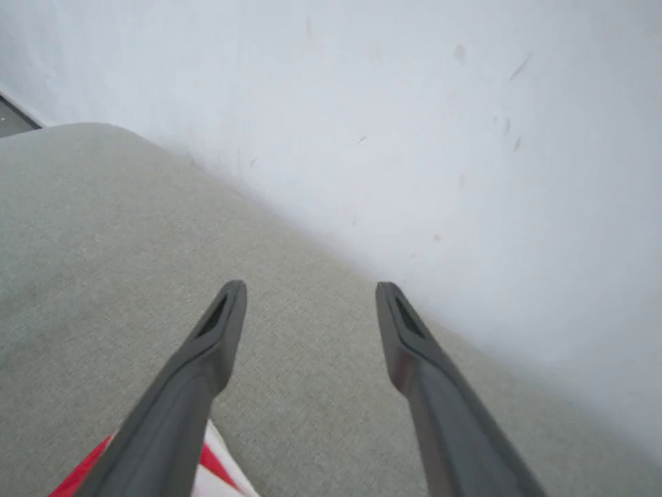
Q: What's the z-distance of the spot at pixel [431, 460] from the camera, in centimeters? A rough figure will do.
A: I'd estimate 7 centimetres.
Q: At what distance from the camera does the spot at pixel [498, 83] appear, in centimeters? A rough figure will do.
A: That's 35 centimetres.
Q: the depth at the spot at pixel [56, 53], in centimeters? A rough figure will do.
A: Close to 83 centimetres.
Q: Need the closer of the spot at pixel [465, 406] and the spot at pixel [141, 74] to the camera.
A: Should be the spot at pixel [465, 406].
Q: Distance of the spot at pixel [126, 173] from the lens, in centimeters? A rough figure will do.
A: 47 centimetres.
